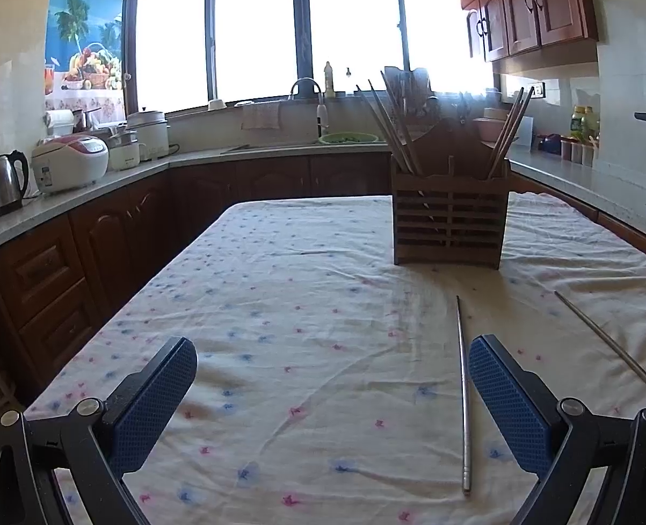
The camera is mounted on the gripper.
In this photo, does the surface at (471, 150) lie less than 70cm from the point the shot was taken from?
Yes.
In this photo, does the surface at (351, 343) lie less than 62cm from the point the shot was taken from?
Yes.
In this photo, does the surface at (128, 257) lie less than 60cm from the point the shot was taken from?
No.
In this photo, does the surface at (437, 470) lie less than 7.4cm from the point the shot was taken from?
No.
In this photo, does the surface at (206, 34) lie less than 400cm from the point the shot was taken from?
Yes.
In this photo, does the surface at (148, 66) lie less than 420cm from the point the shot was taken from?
Yes.
